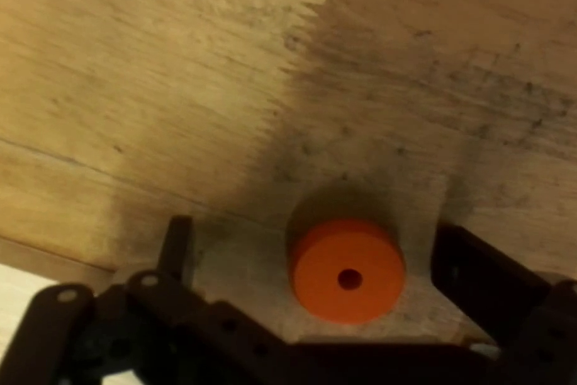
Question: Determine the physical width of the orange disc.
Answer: 3.6 centimetres

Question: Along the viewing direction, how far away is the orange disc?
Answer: 15.1 centimetres

